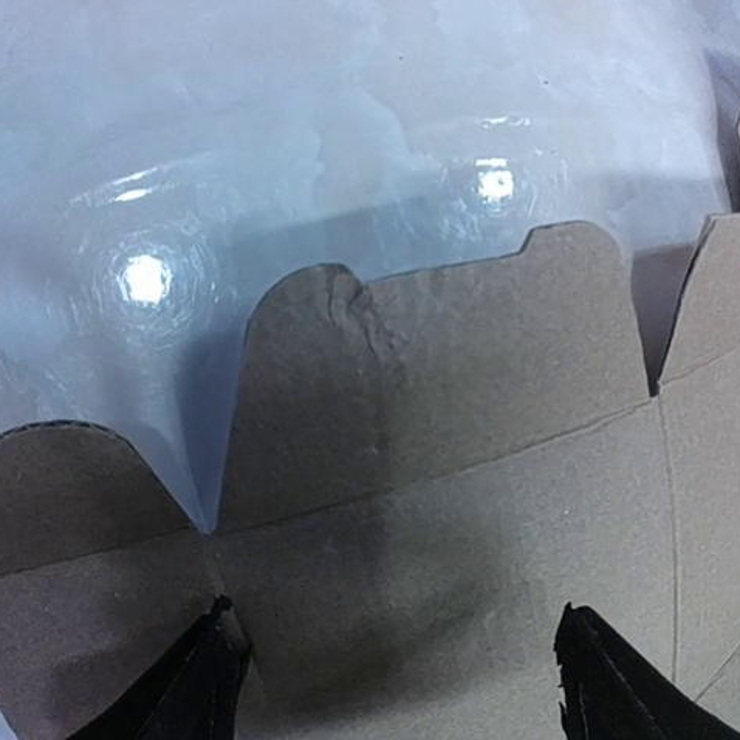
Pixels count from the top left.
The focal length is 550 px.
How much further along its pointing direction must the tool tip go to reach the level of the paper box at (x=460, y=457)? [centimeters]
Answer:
2.6 cm forward.
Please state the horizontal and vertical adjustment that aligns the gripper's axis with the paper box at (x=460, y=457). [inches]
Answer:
The gripper should go 0.5 in to the right and 0.9 in up.
